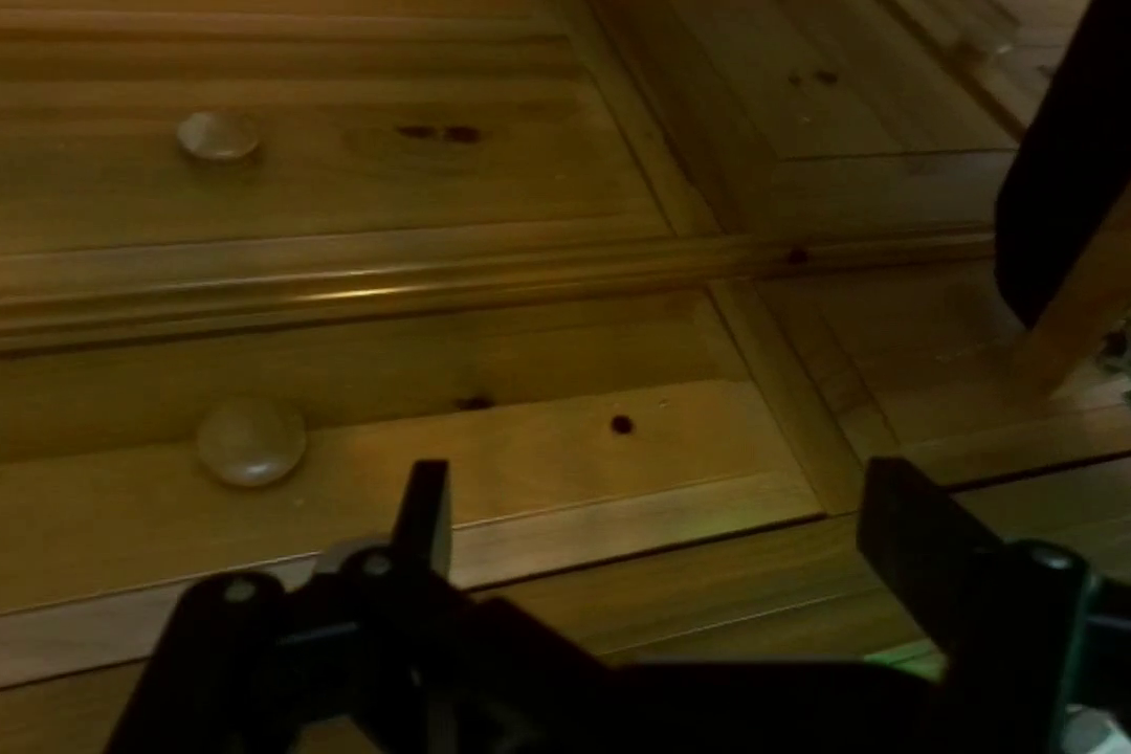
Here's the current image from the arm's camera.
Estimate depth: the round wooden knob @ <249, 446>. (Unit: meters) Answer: 0.322 m
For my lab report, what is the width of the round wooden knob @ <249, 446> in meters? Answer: 0.045 m
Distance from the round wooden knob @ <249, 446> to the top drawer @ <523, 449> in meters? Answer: 0.123 m
